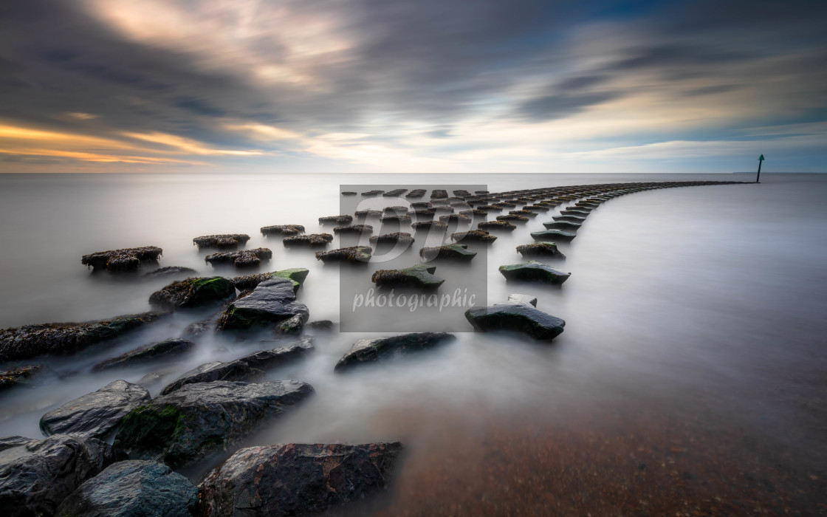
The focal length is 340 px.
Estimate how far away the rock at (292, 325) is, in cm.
317.8
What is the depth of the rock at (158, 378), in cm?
256.6
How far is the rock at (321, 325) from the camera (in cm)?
330.9
